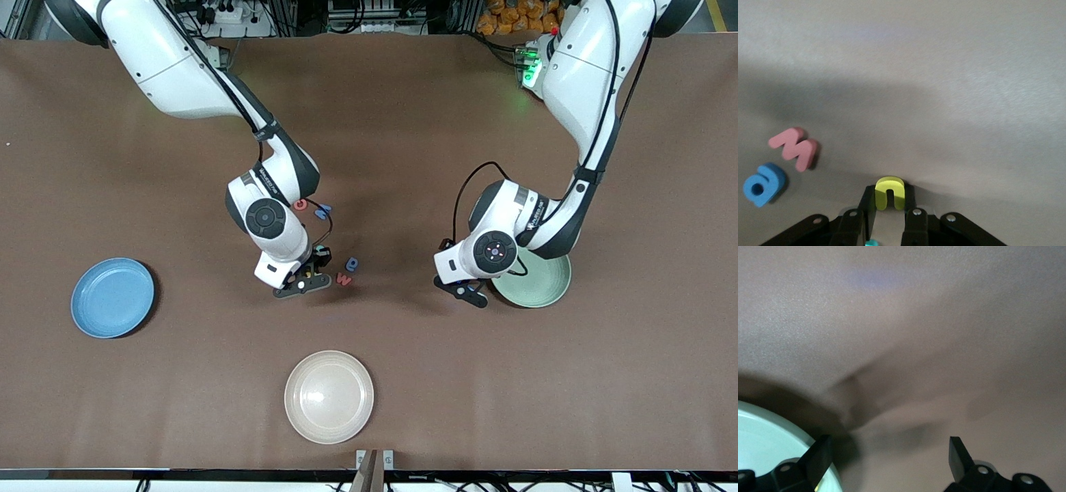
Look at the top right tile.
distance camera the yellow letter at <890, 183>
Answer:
It's 14.6 cm away.
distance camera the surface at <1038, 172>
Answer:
It's 14.8 cm away.
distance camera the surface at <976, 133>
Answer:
It's 14.8 cm away.
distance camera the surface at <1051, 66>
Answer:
It's 13.8 cm away.
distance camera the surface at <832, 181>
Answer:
It's 16.2 cm away.
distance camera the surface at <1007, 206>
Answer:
It's 15.4 cm away.
